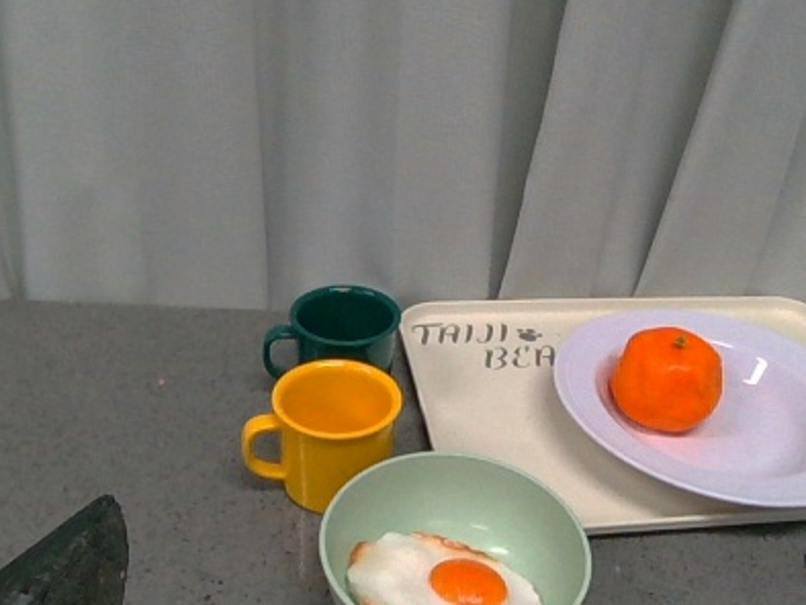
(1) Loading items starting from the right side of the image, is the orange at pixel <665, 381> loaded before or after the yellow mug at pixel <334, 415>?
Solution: Before
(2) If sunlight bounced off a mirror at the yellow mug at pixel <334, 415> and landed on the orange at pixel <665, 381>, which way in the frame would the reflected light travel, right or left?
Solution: Right
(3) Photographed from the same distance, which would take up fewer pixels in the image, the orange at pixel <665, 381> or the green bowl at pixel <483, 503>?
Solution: The orange
